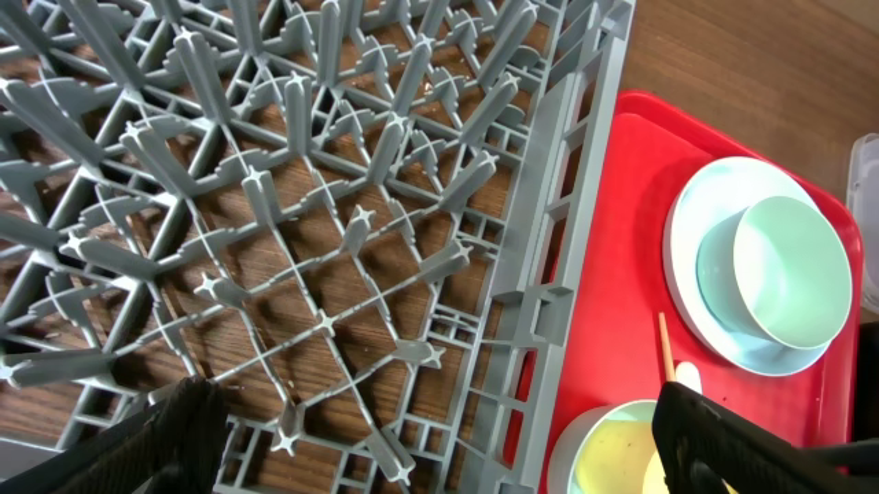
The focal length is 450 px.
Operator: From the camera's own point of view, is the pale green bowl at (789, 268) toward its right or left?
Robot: right
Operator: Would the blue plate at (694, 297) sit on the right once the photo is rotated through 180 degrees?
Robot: no
